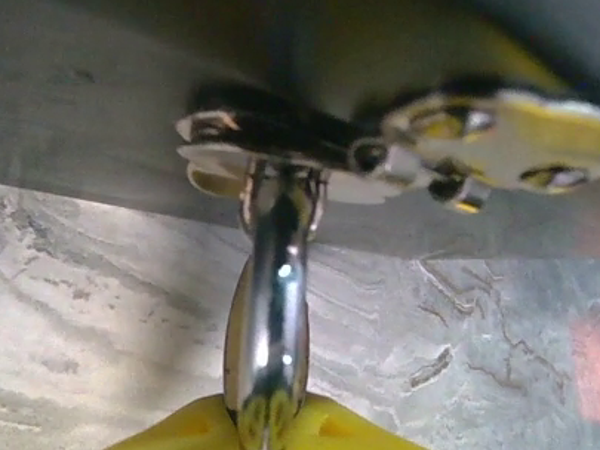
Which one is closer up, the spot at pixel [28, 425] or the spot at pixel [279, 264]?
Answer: the spot at pixel [279, 264]
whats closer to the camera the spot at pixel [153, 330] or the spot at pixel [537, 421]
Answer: the spot at pixel [153, 330]
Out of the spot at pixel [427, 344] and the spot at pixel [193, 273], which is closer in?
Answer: the spot at pixel [193, 273]
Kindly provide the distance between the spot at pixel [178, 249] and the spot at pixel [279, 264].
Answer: 5.3 cm
